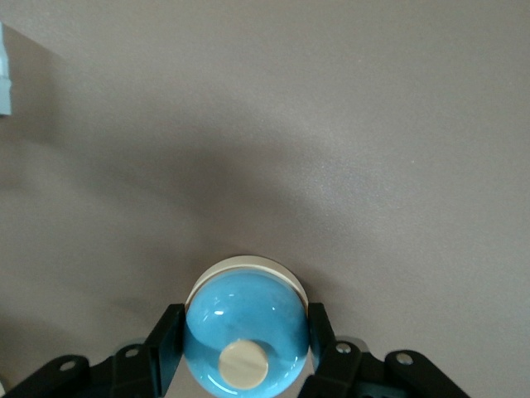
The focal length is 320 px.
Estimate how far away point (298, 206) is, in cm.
15.8
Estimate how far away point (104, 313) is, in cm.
16.1
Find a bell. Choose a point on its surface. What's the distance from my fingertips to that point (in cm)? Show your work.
Where the fingertips would meet: pixel (245, 317), depth ≈ 16.4 cm
Bell: pixel (248, 315), depth ≈ 12.8 cm
Forward = object depth − fingertip depth = 12.8 − 16.4 = -3.6 cm
Right of the fingertips ≈ 0.4 cm
Down from the fingertips ≈ -1.4 cm
Total distance = √(forward² + right² + down²) = √((-3.6)² + 0.4² + (-1.4)²) = 3.9 cm
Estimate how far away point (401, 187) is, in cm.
15.9
